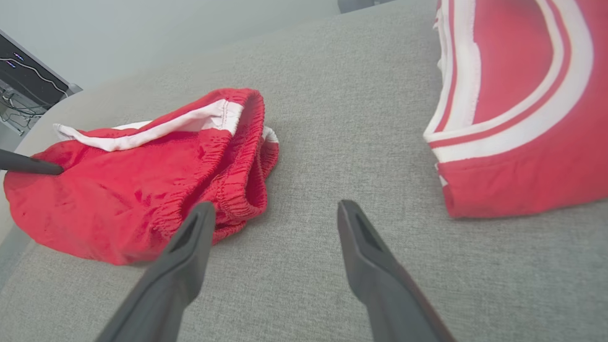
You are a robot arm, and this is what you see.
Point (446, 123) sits 171 mm from the camera.
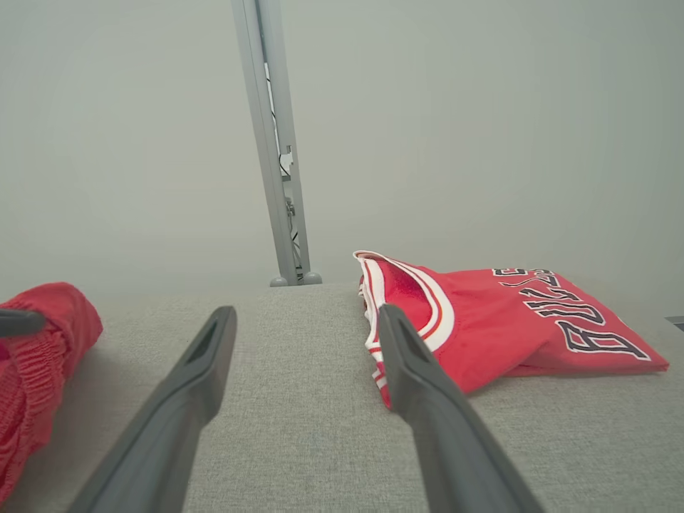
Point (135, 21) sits 534 mm from the camera.
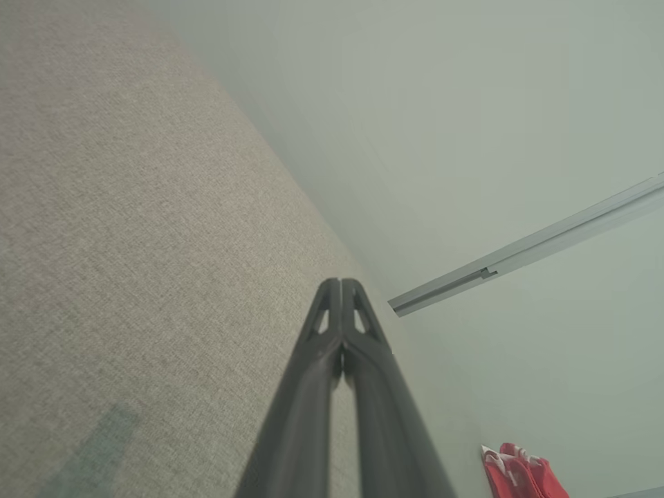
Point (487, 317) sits 819 mm from the camera.
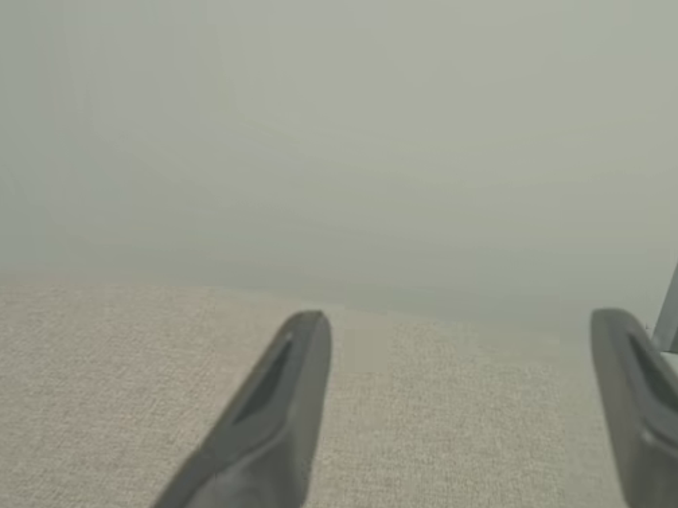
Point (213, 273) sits 777 mm from the camera.
